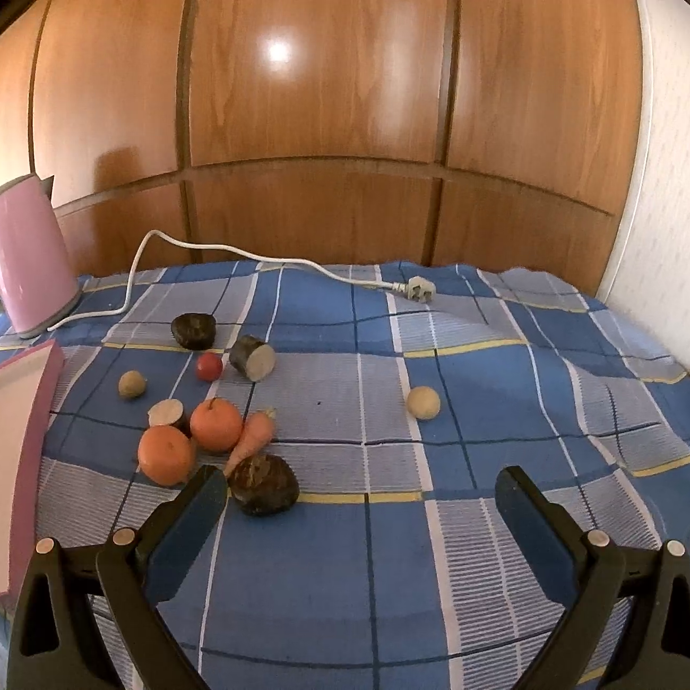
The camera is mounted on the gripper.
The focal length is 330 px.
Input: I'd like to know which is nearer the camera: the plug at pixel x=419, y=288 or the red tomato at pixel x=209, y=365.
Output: the red tomato
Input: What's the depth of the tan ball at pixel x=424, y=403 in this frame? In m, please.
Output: around 0.254 meters
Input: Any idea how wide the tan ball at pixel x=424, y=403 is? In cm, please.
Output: around 2.7 centimeters
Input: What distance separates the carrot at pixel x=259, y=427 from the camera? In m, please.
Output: around 0.223 meters
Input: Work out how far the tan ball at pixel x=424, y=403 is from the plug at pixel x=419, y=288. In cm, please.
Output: around 19.2 centimeters
